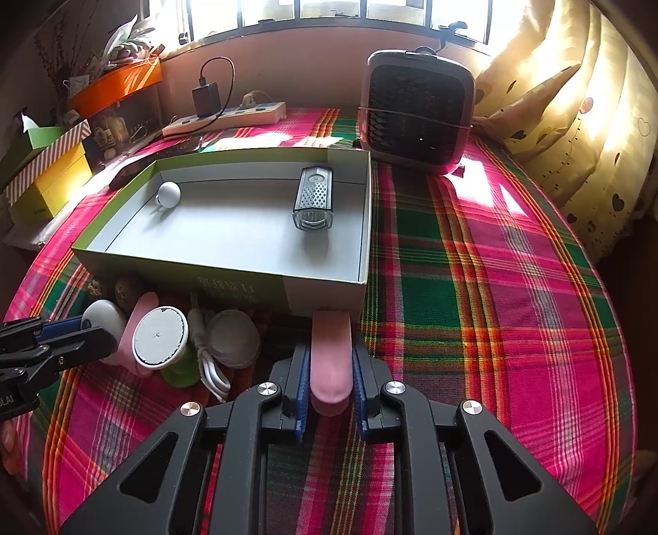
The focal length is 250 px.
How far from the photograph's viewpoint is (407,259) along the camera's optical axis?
169 mm

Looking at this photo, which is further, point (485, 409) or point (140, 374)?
point (140, 374)

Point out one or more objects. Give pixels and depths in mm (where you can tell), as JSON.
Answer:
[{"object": "pink oblong case", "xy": [331, 362], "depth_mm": 102}, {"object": "curtain", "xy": [576, 107]}, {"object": "charger", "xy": [205, 100], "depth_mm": 354}, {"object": "small black-grilled fan", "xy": [418, 109], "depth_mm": 195}, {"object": "white cable", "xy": [212, 368]}]

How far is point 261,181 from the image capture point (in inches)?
9.09

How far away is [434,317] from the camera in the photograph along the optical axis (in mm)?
140

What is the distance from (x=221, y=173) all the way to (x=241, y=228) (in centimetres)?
9.2

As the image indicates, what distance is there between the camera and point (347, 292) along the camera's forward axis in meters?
0.12

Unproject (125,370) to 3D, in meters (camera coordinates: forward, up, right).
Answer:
(0.113, -0.059, -0.127)

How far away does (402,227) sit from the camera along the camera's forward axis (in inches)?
7.54

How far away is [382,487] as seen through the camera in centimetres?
8.3

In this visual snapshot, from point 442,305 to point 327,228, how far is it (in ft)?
0.31

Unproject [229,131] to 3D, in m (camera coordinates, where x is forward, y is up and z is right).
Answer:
(0.360, 0.248, -0.167)

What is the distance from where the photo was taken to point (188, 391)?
111 millimetres

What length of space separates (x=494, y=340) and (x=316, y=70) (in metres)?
0.58

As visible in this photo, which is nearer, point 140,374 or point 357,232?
point 140,374

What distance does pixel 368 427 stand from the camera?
2.66 inches

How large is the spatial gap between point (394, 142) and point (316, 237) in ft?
0.47

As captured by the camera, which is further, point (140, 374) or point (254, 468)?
point (140, 374)
